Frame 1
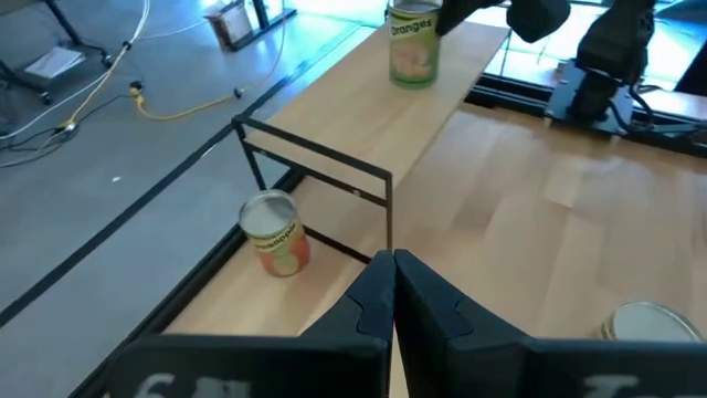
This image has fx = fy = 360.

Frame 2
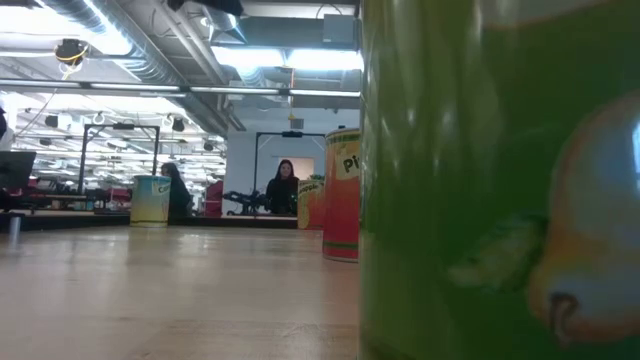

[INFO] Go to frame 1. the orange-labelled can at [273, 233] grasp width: 2.4 inches.
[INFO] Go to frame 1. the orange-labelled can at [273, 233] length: 4.5 inches.
